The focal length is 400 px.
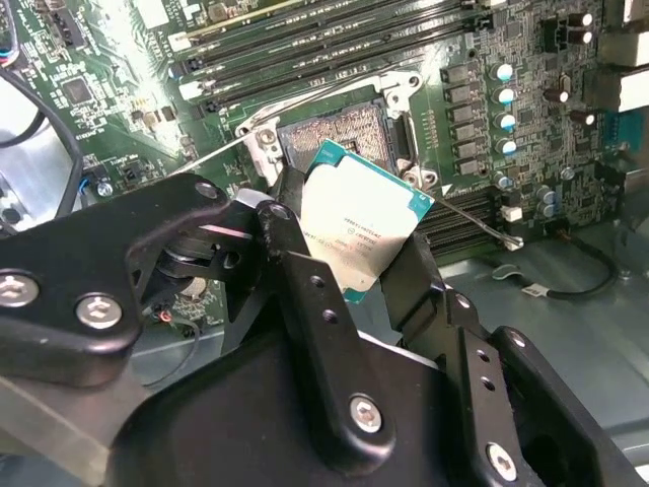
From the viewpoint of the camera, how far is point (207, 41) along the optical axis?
0.193m

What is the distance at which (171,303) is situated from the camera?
0.873 ft

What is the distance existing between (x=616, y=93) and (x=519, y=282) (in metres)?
0.109

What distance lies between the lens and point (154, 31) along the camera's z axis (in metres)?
0.195

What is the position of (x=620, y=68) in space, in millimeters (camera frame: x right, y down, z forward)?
(147, -85, 196)

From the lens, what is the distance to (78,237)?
0.236 ft

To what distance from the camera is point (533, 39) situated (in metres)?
0.205

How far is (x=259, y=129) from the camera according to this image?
0.213 m

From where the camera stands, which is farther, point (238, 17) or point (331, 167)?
point (238, 17)

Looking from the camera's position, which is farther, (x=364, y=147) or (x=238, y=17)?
(x=364, y=147)

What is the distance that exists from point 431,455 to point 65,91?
0.234 m

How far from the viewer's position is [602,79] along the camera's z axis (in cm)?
20.4

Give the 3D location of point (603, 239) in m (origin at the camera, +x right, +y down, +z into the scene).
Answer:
(0.172, -0.001, 0.243)

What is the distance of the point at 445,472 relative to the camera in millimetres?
69

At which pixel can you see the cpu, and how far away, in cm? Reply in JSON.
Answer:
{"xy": [360, 228], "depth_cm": 14.4}

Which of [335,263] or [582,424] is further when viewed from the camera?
[335,263]

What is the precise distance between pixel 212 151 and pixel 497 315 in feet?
0.599

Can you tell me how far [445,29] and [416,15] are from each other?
0.67 inches
